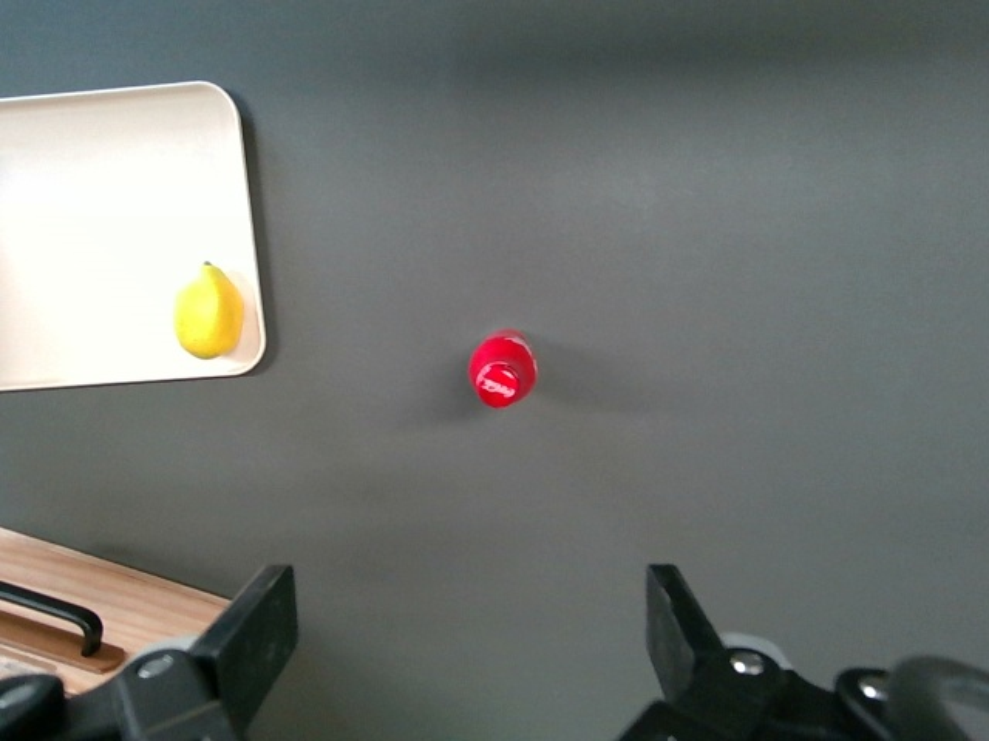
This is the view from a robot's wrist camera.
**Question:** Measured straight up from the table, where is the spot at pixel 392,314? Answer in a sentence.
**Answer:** Its height is 0 mm.

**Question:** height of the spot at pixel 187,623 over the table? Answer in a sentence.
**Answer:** It's 76 mm up.

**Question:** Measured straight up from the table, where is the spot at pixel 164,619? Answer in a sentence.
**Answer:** It's 77 mm up.

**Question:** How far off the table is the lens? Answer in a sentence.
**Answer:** It's 551 mm up.

